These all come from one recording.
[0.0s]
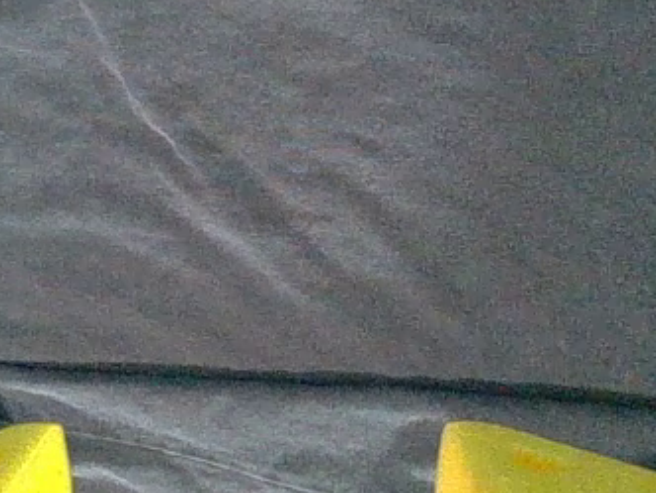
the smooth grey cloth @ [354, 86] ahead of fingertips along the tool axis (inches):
6.6
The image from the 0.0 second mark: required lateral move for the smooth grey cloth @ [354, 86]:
right
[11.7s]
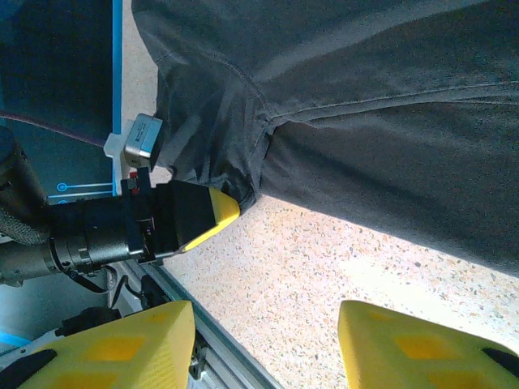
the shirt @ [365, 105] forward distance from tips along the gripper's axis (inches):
6.3
